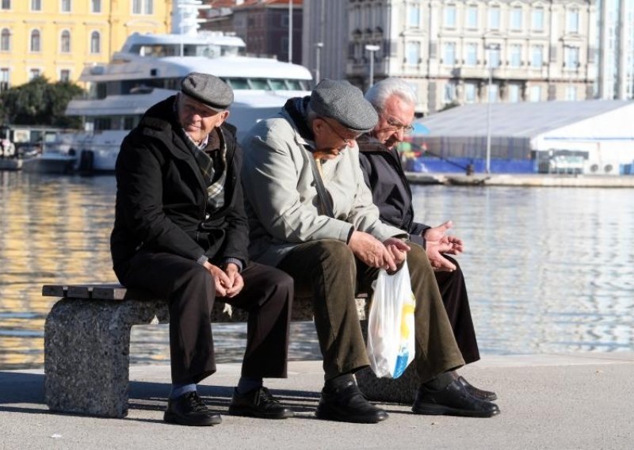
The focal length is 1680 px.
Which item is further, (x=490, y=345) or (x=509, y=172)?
(x=509, y=172)

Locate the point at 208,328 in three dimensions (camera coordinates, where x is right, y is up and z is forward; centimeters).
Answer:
(-35, -34, 546)

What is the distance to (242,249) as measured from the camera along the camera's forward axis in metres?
5.78

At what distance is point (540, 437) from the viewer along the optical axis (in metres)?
5.40

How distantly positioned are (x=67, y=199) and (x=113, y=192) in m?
5.70

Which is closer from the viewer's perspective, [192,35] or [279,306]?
[279,306]

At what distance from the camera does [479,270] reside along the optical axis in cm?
1734

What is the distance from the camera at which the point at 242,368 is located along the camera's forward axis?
5.77 m

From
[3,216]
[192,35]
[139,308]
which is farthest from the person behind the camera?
[192,35]

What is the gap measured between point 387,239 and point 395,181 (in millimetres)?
624

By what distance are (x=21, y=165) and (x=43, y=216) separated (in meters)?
40.2

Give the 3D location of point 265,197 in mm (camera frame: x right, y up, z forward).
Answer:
(-182, 96, 5902)

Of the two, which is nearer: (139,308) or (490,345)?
(139,308)

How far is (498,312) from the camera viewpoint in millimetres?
12719

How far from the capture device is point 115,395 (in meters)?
5.57

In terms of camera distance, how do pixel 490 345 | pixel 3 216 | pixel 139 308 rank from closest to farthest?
pixel 139 308 → pixel 490 345 → pixel 3 216

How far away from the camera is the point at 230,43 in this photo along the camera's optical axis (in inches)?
2411

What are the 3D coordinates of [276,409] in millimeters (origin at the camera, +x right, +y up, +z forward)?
(-136, -624, 5703)

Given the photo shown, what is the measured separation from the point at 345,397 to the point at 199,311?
23.4 inches

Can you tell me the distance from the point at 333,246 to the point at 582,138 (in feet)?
212

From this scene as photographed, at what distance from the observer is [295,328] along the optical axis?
11.4 m

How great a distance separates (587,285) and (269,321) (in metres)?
10.5

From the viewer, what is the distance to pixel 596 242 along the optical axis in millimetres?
24016
